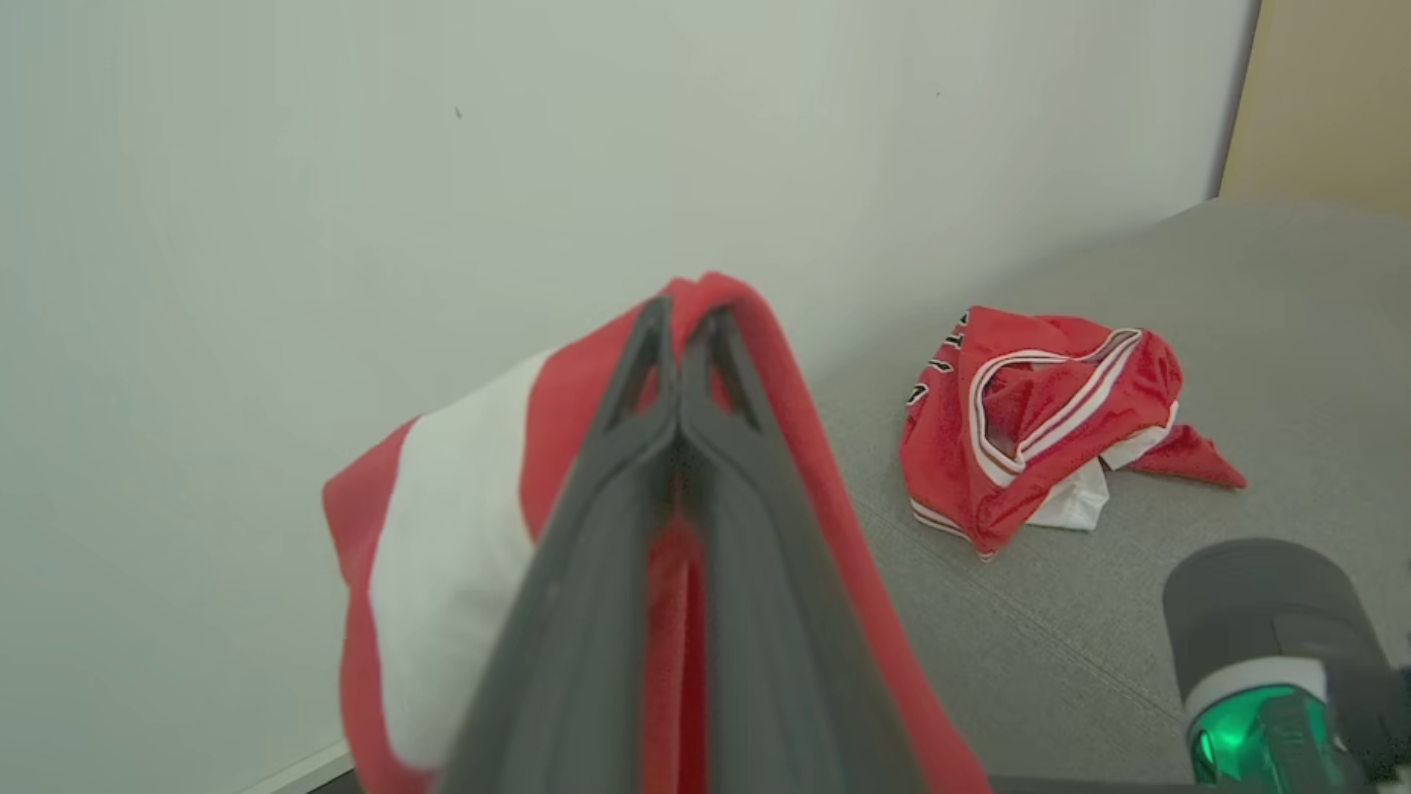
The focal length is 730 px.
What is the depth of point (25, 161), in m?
0.398
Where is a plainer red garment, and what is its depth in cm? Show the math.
Location: (1044, 393)
Edges: (900, 455), (1180, 376)
Size in the image = sqrt((1180 - 900)**2 + (455 - 376)**2) = 291 px
Actual size ~ 20.0 cm
Distance = focal length * actual size / size in the image = 730 * 20.0 / 291 = 50.2 cm
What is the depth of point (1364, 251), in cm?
82.4
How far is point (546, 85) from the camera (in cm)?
56.8
